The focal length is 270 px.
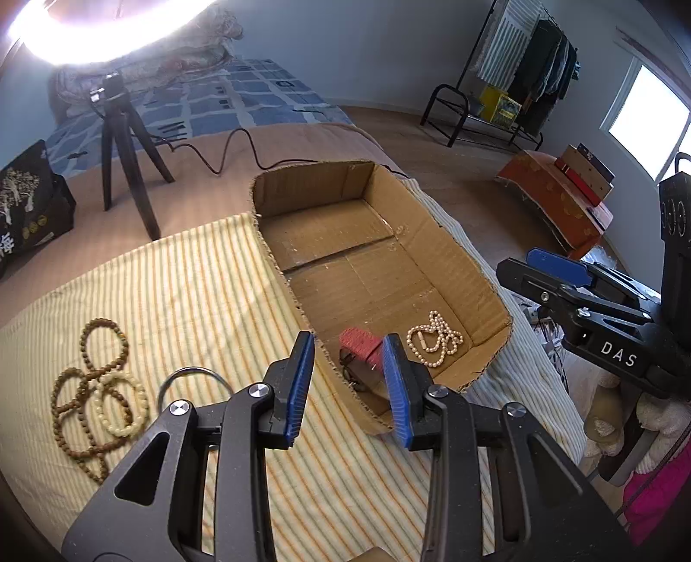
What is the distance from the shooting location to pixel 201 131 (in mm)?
436

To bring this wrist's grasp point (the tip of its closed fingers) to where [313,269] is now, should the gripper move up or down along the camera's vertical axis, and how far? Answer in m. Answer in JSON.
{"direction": "up", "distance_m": 0.038}

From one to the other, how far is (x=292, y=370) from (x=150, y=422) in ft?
0.583

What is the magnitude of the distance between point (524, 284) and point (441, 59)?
2.203m

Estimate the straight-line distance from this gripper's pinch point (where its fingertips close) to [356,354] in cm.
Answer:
4.8

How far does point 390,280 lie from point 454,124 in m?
2.208

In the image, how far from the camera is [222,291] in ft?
0.775

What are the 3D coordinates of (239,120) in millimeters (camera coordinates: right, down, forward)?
(-236, -336, 488)

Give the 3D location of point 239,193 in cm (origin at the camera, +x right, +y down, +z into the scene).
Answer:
(-14.4, -10.7, 33.0)

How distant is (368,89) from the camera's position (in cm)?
155.1

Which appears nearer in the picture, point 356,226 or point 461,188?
point 356,226

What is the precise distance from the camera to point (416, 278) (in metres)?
0.300

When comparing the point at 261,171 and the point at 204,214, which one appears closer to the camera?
the point at 204,214

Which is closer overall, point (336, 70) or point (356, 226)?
point (356, 226)

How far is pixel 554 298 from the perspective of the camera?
4.22 inches

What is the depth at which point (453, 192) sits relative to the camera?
1161 mm

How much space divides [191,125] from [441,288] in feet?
1.938

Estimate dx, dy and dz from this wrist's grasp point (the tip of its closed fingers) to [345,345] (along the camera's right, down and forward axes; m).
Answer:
(0.000, 0.016, 0.051)

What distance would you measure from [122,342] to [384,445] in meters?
0.251

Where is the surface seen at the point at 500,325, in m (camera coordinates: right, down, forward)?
(0.154, 0.053, 0.230)

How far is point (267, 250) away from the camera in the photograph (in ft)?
0.659

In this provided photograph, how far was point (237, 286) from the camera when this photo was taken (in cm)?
24.4

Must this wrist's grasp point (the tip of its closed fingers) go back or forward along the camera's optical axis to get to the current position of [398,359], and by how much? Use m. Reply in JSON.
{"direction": "back", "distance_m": 0.036}

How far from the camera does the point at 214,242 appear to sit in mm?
268

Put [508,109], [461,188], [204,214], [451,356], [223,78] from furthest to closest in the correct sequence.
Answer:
[508,109], [461,188], [223,78], [204,214], [451,356]

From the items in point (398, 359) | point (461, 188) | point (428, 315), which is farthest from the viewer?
point (461, 188)

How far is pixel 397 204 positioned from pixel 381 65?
1734 mm
